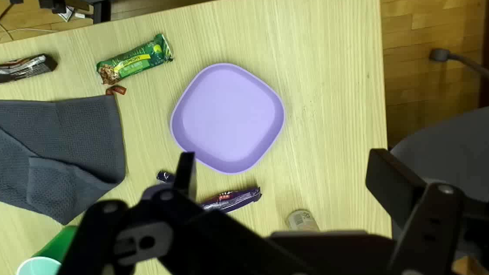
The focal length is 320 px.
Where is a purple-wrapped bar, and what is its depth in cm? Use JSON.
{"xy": [233, 199], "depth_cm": 61.0}
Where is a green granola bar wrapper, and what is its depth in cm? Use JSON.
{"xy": [134, 60], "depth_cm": 53.5}
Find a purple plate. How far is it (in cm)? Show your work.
Location: (228, 113)
Endpoints: (185, 89), (269, 148)
Size in pixels = sqrt((269 - 185)**2 + (148 - 89)**2) = 103 px
Real size ~ 18.8 cm
Depth = focal length * real size / size in pixels = 320 * 18.8 / 103 = 58.4 cm
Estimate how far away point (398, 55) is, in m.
1.280
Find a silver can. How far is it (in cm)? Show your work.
Location: (302, 221)
Endpoints: (286, 220), (315, 220)
Size in pixels = 315 - 286 = 29 px
Real size ~ 5.7 cm
Depth = focal length * real size / size in pixels = 320 * 5.7 / 29 = 62.9 cm
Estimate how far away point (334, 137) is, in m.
0.605
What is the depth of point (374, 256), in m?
0.085
